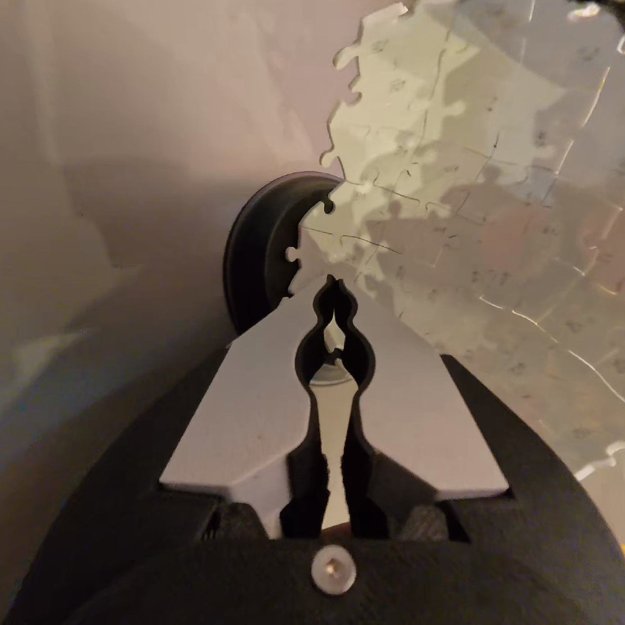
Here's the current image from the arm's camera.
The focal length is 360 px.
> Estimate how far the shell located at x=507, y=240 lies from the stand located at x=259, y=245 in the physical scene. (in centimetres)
9.6cm
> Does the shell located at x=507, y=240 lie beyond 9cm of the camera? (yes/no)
Yes
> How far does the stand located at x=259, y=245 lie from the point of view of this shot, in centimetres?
13.7cm
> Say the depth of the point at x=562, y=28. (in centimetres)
8.8cm
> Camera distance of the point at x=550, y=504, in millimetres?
59mm
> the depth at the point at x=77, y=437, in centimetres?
11.1cm
